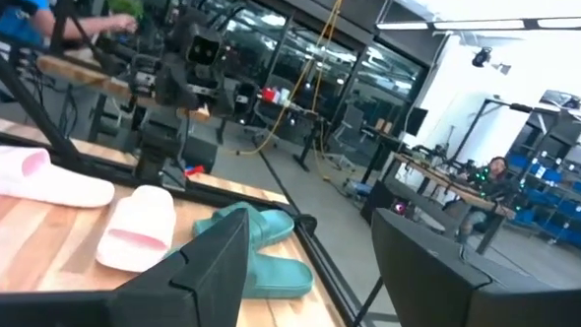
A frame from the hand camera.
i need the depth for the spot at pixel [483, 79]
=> about 4.63 m
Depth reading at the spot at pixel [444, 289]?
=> about 0.07 m
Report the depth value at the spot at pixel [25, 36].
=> about 1.57 m
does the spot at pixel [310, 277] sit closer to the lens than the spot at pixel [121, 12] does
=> yes
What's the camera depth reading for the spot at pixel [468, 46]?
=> about 4.70 m
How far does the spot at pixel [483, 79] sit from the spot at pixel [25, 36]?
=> about 5.14 m
